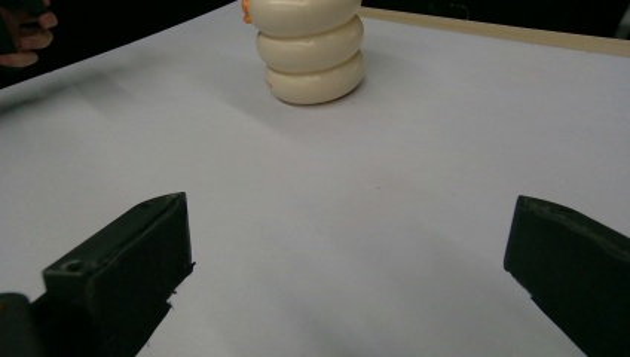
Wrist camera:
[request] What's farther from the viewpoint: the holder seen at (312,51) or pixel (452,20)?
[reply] pixel (452,20)
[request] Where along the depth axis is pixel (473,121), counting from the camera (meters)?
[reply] 0.262 meters
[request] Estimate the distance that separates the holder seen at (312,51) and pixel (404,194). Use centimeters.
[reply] 14.6 centimeters
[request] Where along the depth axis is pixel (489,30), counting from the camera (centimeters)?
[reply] 40.0 centimeters
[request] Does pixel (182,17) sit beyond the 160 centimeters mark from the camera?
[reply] no
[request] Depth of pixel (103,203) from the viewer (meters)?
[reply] 0.257 meters
